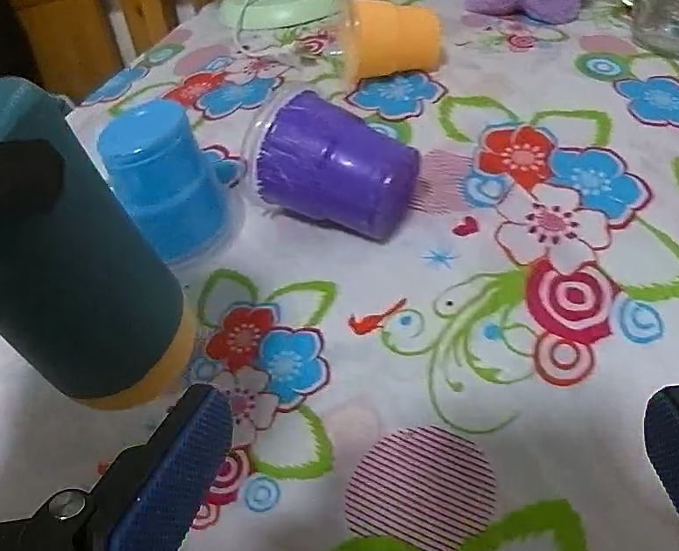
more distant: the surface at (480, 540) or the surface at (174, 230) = surface at (174, 230)
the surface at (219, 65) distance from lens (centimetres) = 49.3
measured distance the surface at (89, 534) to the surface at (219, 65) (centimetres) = 49.4
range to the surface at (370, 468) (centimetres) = 21.3
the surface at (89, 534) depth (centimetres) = 7.1
